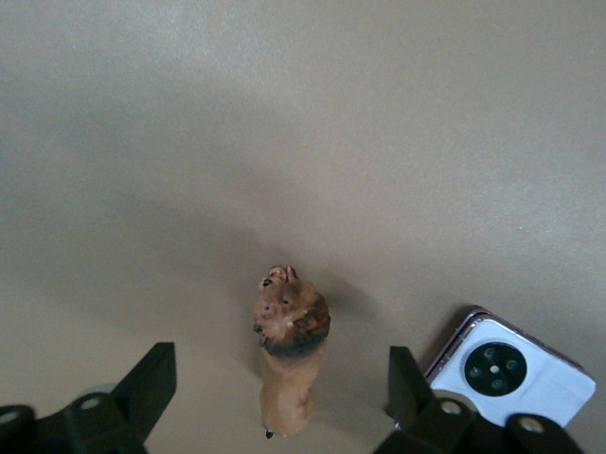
[request] In this picture, how far from the camera is the lion statue seen at (288,364), in m?
[reply] 0.158
[request] How far do you reckon the lion statue seen at (288,364) is from the spot at pixel (450,359), in m?
[reply] 0.095
[request] Which is the closer of the two, the spot at pixel (456,15) or the spot at pixel (31,113)?
[reply] spot at pixel (456,15)
[request] How far from the camera would you say the spot at pixel (243,274) is, in m?
[reply] 0.215
[request] i need the depth for the spot at pixel (429,95)
Report lengths in m.
[reply] 0.186
[request] Please tell me the depth of the spot at pixel (475,296) as seen from the camera. Report lengths in m.
[reply] 0.200
